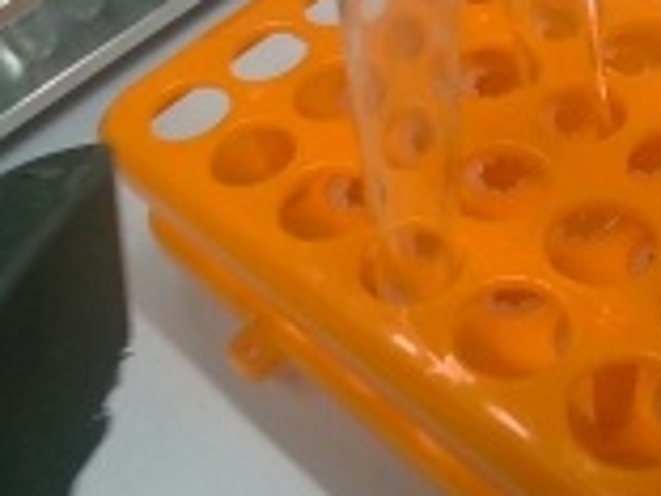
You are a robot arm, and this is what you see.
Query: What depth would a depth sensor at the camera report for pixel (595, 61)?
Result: 160 mm.
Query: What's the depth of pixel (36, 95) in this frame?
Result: 277 mm.
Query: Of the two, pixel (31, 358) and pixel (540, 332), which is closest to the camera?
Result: Pixel (31, 358).
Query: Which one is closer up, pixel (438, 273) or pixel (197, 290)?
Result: Pixel (438, 273).
